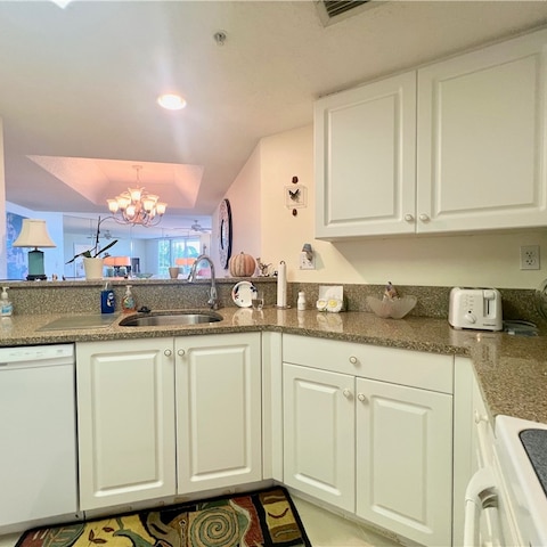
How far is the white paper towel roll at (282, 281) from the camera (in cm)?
197.2
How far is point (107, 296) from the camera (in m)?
1.87
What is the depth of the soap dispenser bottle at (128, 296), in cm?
190.5
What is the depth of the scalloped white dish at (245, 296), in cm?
205.9
